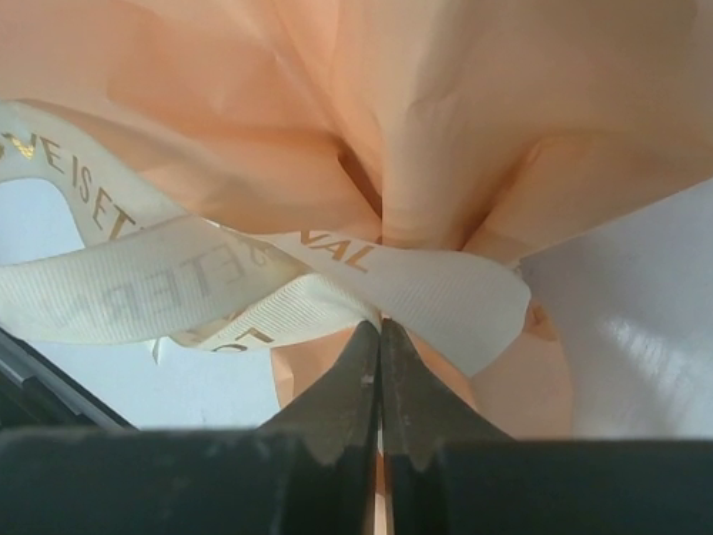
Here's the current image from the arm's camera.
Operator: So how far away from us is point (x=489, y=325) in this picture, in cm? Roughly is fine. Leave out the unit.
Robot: 12
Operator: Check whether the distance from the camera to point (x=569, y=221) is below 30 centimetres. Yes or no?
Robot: Yes
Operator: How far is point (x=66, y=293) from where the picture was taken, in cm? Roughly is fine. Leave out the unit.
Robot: 14
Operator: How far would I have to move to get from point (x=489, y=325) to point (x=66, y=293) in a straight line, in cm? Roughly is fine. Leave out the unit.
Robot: 10
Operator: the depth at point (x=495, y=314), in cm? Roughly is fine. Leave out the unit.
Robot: 12
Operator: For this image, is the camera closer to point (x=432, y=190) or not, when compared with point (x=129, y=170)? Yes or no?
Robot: Yes
